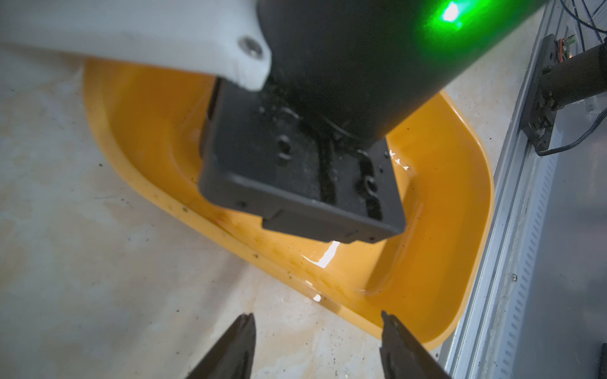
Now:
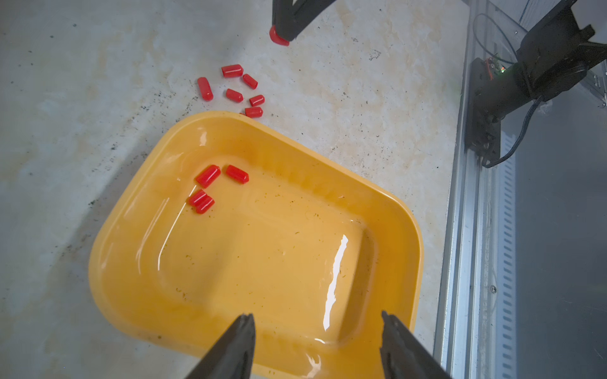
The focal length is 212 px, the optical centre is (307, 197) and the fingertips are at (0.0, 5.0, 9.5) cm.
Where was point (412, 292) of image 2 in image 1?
[471, 259]
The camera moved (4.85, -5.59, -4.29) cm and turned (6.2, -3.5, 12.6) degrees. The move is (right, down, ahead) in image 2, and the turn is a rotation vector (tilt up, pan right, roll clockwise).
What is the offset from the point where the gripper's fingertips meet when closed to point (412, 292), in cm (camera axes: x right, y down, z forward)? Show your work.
Match in image 1: (471, 259)
Lens distortion: small
With the camera's turn undone = (471, 259) rotated by (-6.2, 3.5, -12.6) degrees = (511, 246)
Disparity in x = 511 − 412 = 99 px
Pixels from centre = 511 − 307 = 204 px
Depth = (focal length × move right − pixels from centre × move ahead) ÷ disparity = (212 × 4.85 − 204 × (-4.29)) ÷ 99 = (1028.2 − (-875.16)) ÷ 99 = 1903.36 ÷ 99 = 19.2 cm
Right of the camera ≈ 9.4 cm
Down from the camera ≈ 8.1 cm
From the fingertips = (right, down, depth) − fingertips = (9.4, 8.1, 19.2) − (0.0, 5.0, 9.5) = (9.4, 3.1, 9.7) cm
If I closed now, would that point be between the fingertips? no
